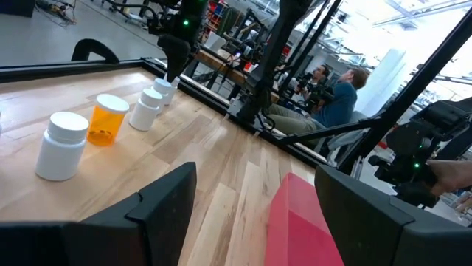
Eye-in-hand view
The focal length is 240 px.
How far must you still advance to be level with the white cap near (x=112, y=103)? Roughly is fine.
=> 24 cm
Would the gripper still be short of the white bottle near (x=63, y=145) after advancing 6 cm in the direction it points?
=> yes
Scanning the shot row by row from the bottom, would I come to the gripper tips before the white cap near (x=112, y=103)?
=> yes
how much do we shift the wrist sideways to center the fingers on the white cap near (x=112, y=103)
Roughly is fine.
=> left: 19 cm
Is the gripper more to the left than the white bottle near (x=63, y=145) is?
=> no
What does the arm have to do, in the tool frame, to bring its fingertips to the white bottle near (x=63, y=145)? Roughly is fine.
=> left: 19 cm, down: 4 cm and forward: 13 cm
